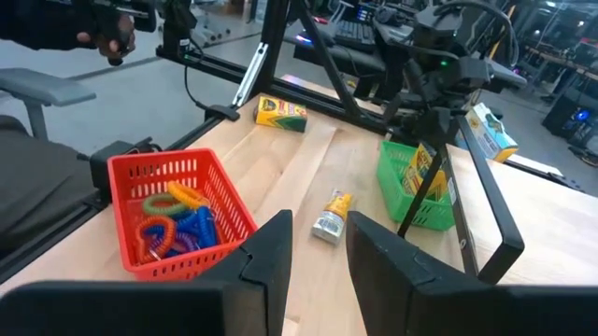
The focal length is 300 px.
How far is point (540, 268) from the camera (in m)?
0.195
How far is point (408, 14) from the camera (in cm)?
121.9
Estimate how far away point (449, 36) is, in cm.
43.7
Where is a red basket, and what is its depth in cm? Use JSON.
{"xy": [142, 172], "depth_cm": 34.3}
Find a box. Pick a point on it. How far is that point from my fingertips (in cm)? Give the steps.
Where the fingertips would meet: pixel (325, 221), depth ≈ 10.9 cm
Box: pixel (278, 113), depth ≈ 57.5 cm
Ahead = object depth - fingertip depth = 57.5 - 10.9 = 46.6 cm
Right of the fingertips ≈ -4.4 cm
Down from the fingertips ≈ -12.6 cm
Total distance = √(ahead² + right² + down²) = √(46.6² + (-4.4)² + (-12.6)²) = 48.5 cm
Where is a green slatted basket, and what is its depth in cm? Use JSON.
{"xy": [434, 218], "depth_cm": 42.1}
